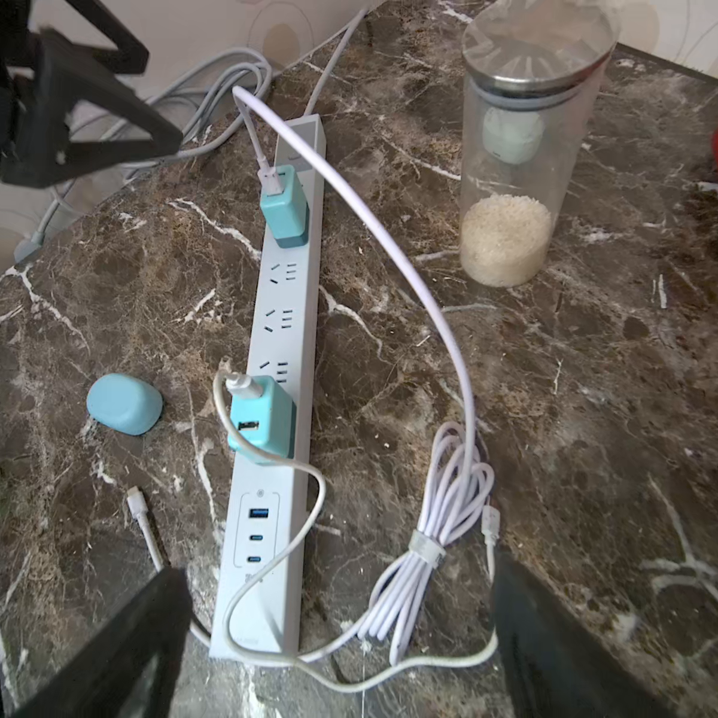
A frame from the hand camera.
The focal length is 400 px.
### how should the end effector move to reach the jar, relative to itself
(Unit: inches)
3.5 in to the right, then 4.9 in up, then 6.5 in forward.

